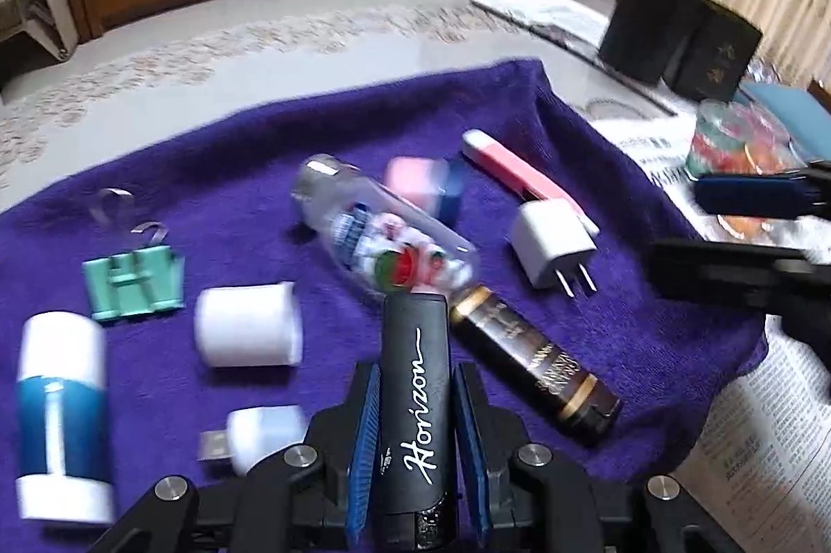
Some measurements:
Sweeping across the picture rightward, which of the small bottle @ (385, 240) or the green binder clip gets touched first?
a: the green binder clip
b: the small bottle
a
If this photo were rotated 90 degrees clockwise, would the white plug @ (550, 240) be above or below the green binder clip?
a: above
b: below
b
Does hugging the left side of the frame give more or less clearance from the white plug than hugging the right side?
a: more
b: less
a
